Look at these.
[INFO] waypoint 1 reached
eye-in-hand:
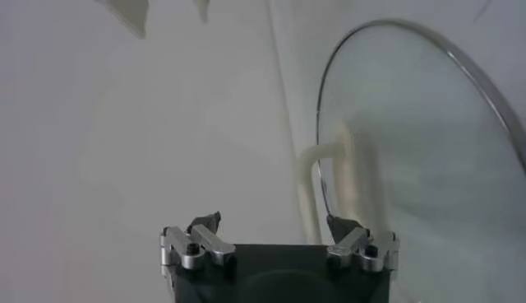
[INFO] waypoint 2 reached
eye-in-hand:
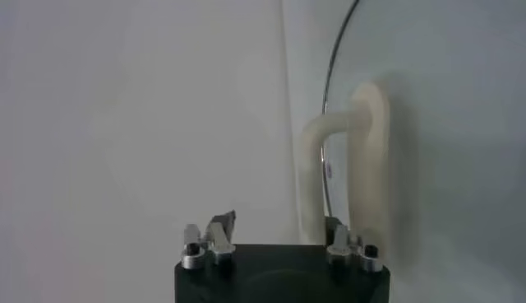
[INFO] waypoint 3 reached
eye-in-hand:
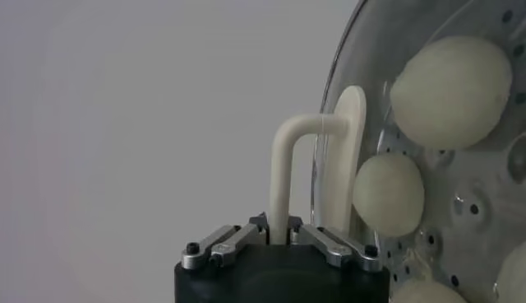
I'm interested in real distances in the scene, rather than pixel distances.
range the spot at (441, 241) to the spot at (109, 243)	52 centimeters.
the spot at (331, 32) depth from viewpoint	46 centimeters.
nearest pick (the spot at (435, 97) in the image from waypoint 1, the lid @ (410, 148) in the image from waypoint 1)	The spot at (435, 97) in the image from waypoint 1.
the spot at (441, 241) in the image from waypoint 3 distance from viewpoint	21 centimeters.
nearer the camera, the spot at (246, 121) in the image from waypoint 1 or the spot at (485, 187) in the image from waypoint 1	The spot at (485, 187) in the image from waypoint 1.
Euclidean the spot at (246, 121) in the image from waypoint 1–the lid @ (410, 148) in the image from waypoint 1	38 centimeters.
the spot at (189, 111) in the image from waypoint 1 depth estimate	53 centimeters.
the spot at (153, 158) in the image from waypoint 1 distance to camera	53 centimeters.
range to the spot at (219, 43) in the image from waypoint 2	44 centimeters.
